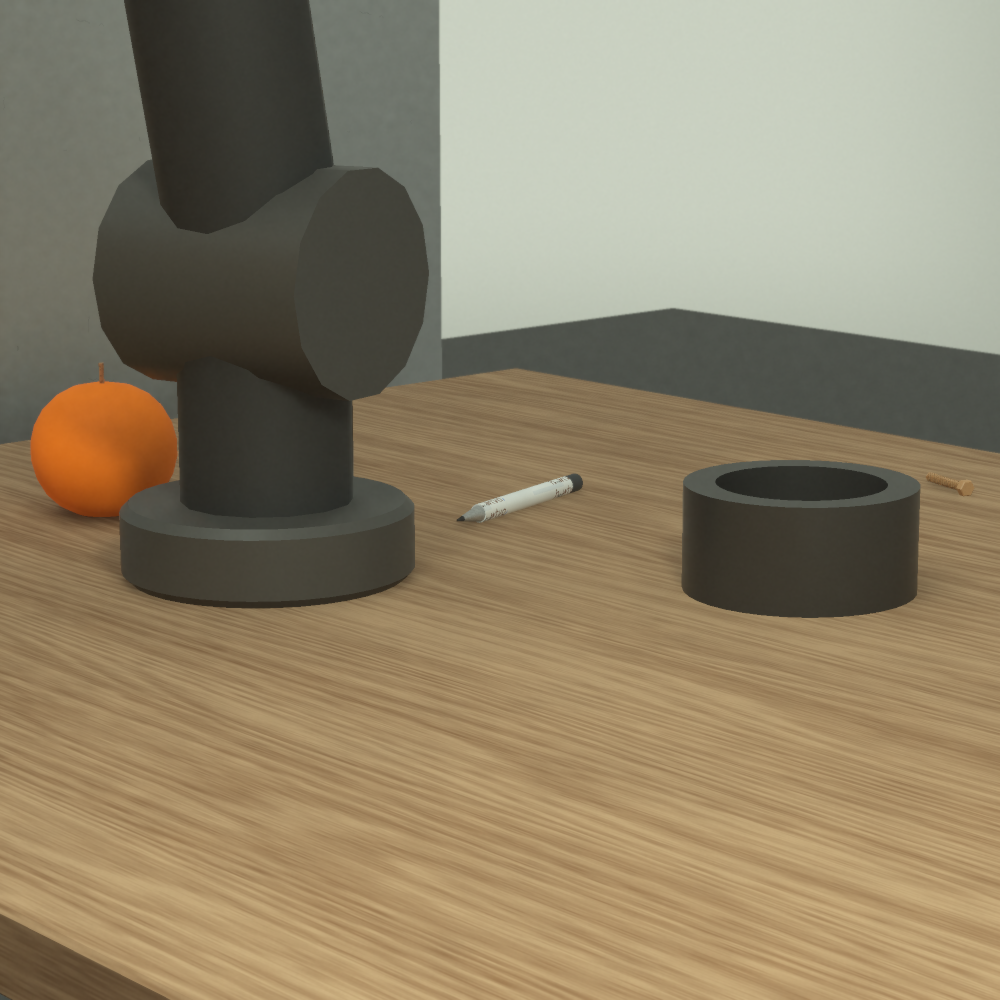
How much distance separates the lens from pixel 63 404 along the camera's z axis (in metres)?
1.31

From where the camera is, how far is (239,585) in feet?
3.76

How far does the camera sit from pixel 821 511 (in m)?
1.12

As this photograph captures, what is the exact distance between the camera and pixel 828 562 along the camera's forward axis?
1.13 metres

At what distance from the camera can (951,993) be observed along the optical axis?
0.73 meters

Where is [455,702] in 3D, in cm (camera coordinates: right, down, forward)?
(-1.7, 7.7, 101.2)

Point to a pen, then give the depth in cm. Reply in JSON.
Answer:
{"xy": [523, 499], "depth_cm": 134.2}

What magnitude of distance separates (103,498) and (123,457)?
24mm

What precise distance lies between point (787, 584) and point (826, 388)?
5.28 m

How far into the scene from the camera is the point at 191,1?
1.10 m

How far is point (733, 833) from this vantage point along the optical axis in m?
0.86

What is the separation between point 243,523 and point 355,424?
0.43 meters

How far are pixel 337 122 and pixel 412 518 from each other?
24.61 inches

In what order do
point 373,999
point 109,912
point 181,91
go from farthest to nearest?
point 181,91
point 109,912
point 373,999

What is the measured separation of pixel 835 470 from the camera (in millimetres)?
1208

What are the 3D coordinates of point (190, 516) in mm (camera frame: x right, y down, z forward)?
(-136, 7, 1172)

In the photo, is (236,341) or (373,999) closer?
(373,999)
